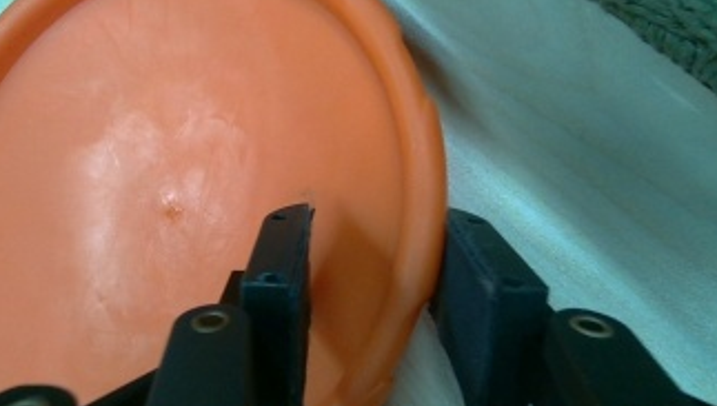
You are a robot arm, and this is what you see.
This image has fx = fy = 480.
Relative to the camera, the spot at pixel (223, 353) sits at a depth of 2.4 inches.
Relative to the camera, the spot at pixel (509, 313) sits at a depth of 2.7 inches.
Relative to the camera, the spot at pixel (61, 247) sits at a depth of 4.5 inches.
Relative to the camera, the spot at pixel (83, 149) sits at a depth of 4.7 inches.
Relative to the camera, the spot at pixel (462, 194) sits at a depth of 4.6 inches.
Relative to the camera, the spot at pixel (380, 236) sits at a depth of 3.6 inches.
